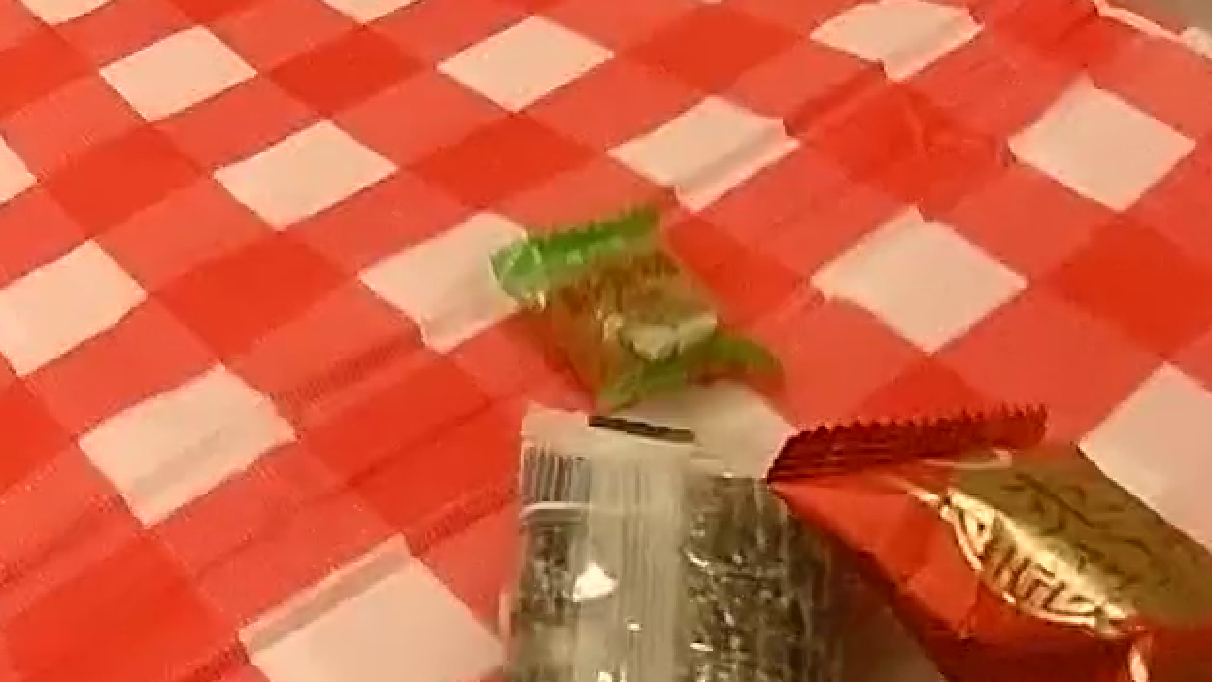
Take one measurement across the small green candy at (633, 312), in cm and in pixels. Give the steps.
Physical size ≈ 2.5 cm
Endpoints: (562, 367), (686, 272)
Size in pixels = sqrt((686 - 562)^2 + (367 - 272)^2) = 156 px
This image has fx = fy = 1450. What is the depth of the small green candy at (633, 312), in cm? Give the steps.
Depth = focal length * physical size / size in pixels = 1450 * 2.5 / 156 = 23.2 cm
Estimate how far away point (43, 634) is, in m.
0.195
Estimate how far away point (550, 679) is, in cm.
15.7
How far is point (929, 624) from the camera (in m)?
0.161
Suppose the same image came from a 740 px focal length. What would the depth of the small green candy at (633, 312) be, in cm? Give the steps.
Depth = focal length * physical size / size in pixels = 740 * 2.5 / 156 = 11.9 cm
